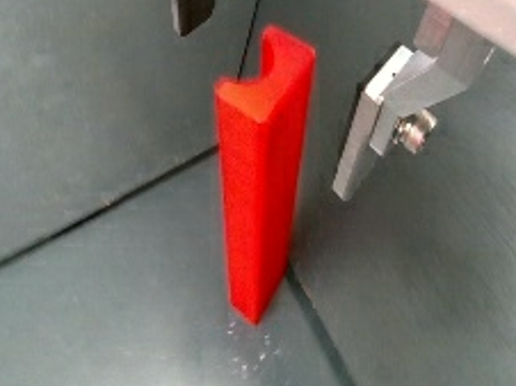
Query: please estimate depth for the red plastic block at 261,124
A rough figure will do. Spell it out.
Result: thirteen centimetres
